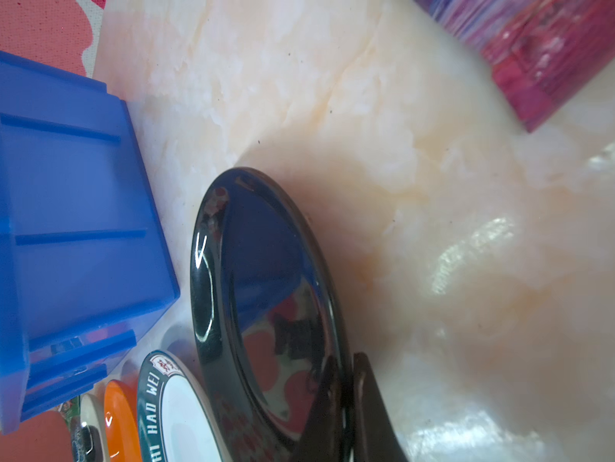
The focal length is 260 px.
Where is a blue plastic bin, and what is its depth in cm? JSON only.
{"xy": [79, 276], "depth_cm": 17.9}
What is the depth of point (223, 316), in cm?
16.4
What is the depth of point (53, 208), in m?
0.184
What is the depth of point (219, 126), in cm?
17.5
